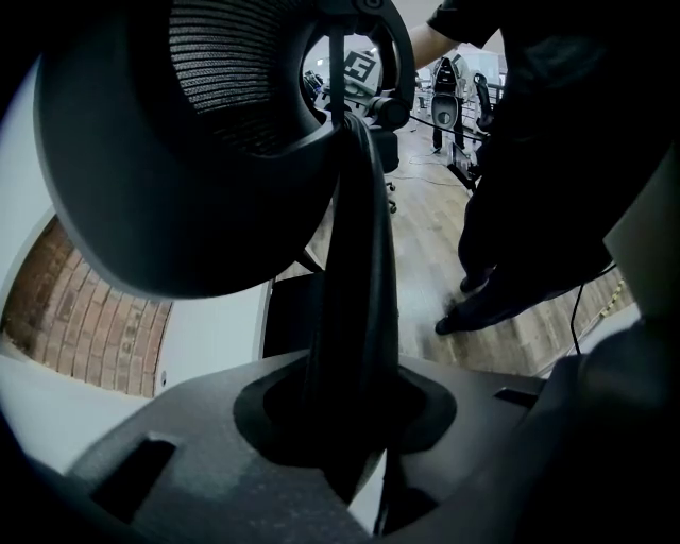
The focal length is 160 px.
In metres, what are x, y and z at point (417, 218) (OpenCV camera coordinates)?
(0.693, -0.464, 1.339)

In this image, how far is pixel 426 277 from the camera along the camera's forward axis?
1048 mm

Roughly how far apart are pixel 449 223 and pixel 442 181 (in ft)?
2.287

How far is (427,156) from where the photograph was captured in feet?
6.022

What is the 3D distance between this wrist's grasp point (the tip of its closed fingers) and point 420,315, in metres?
0.998

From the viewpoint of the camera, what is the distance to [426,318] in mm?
917

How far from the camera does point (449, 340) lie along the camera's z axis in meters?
0.803

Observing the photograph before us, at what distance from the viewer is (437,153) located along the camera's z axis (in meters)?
1.819

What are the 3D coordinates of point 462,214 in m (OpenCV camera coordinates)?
(1.101, -0.500, 1.201)

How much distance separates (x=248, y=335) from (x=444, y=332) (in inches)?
38.34

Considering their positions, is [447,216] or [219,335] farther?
[447,216]

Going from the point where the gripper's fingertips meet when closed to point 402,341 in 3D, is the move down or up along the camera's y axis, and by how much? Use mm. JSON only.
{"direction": "down", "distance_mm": 389}

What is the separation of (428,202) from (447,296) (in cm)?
97.4

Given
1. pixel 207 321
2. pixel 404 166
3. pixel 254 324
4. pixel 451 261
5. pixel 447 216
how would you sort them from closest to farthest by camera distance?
1. pixel 254 324
2. pixel 207 321
3. pixel 451 261
4. pixel 447 216
5. pixel 404 166

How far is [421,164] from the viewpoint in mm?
1772

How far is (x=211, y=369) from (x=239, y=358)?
12.2 cm

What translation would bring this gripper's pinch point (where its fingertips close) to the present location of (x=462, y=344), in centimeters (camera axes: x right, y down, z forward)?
(71.4, 39.4, 65.2)

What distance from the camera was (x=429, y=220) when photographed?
4.208 feet

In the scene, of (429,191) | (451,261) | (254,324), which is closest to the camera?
(254,324)

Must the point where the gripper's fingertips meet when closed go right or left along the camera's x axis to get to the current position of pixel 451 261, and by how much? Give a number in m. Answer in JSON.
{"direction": "right", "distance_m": 0.801}

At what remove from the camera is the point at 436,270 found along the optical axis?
3.443 feet

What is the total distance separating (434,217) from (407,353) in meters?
1.149

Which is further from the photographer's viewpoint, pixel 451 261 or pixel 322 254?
pixel 322 254

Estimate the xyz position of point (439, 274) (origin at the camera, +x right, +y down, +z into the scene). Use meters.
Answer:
(0.695, 0.038, 1.026)

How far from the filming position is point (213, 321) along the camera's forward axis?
0.419 m

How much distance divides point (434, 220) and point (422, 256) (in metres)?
0.414

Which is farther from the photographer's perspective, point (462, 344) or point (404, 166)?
point (404, 166)
